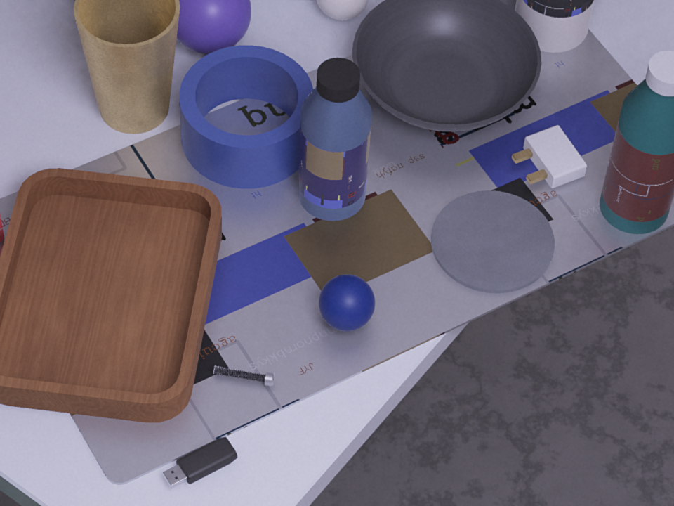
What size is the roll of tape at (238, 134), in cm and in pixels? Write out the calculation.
True size ≈ 11.0 cm
Edge pixels: (229, 186), (254, 45)
Apparent size = √((254 − 229)² + (186 − 45)²) = 143 px
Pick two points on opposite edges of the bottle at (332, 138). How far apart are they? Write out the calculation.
True size ≈ 4.9 cm
Edge pixels: (300, 137), (369, 140)
Apparent size = √((369 − 300)² + (140 − 137)²) = 69 px
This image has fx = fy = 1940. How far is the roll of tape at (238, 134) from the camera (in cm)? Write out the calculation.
Depth = focal length × true size ÷ apparent size = 1940 × 11.0 ÷ 143 = 149.2 cm
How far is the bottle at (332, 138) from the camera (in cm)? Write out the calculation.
Depth = focal length × true size ÷ apparent size = 1940 × 4.9 ÷ 69 = 137.8 cm
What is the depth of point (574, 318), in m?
2.467
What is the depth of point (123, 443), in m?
1.308
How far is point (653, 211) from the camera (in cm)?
140.8
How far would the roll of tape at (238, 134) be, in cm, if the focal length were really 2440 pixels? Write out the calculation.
Depth = focal length × true size ÷ apparent size = 2440 × 11.0 ÷ 143 = 187.7 cm
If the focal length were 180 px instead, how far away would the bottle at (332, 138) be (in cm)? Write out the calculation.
Depth = focal length × true size ÷ apparent size = 180 × 4.9 ÷ 69 = 12.8 cm
